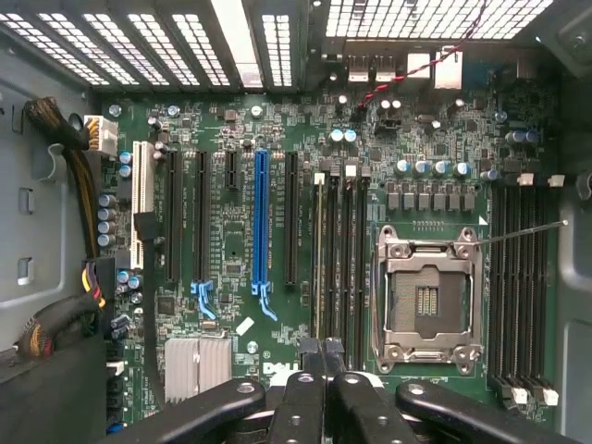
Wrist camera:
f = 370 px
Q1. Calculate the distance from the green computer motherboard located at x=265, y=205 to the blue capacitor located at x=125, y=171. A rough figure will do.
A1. Approx. 99 millimeters.

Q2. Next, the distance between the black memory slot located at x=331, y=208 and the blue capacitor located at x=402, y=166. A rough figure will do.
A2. Approx. 55 millimeters.

